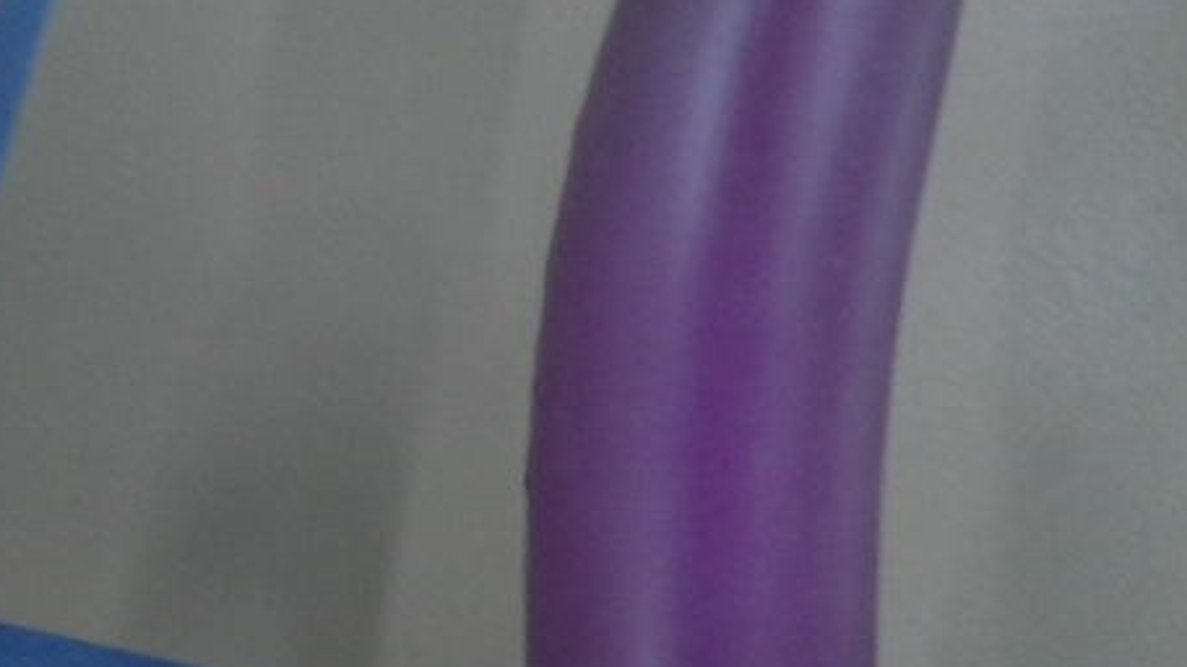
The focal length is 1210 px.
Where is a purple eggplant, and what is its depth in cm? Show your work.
Location: (724, 519)
Edge pixels: (526, 471), (877, 498)
Span in pixels = √((877 - 526)² + (498 - 471)²) = 352 px
Physical span ≈ 3.1 cm
Depth = focal length · physical span / span in pixels = 1210 · 3.1 / 352 = 10.7 cm
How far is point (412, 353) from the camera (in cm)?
23.3
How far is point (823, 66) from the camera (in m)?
0.10
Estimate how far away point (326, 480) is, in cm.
22.9
